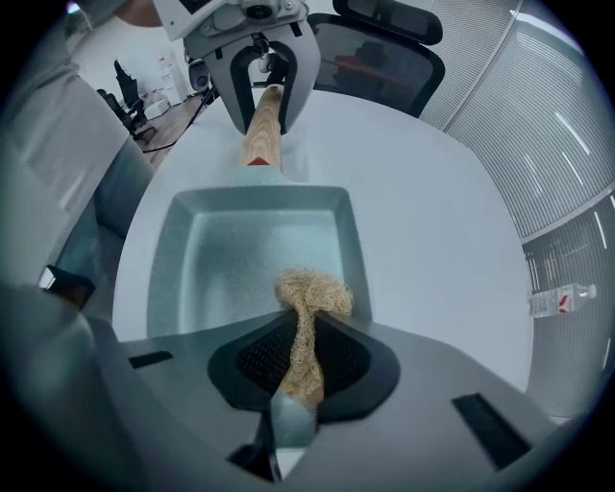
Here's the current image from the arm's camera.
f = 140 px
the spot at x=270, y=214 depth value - 136 mm
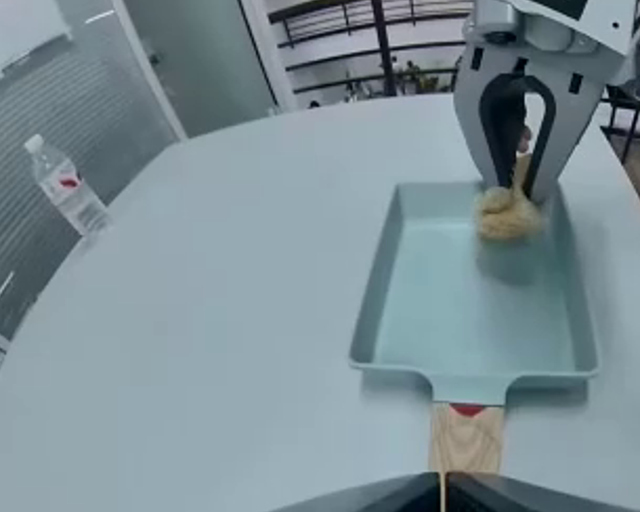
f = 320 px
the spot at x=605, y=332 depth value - 157 mm
